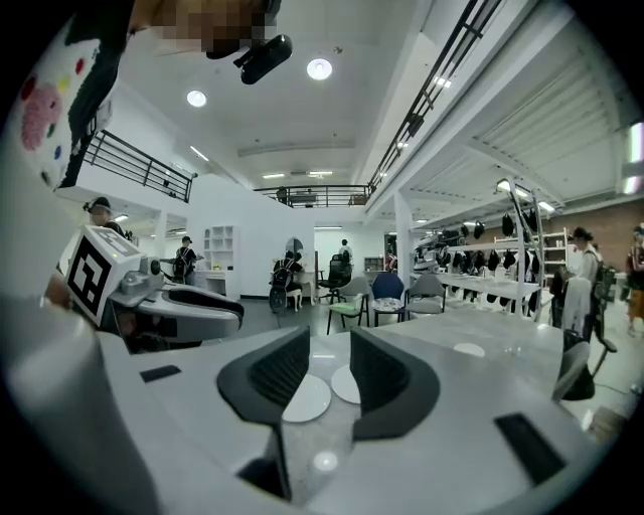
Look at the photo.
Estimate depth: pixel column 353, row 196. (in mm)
Approximately 4998 millimetres.
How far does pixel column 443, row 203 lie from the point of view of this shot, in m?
Approximately 3.287 metres.
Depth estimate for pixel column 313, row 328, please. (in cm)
Approximately 202.7 centimetres.
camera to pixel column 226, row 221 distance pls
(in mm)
Approximately 3294 millimetres.
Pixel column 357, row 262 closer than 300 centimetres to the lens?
No.
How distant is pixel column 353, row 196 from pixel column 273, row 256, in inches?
Approximately 132.9 inches.
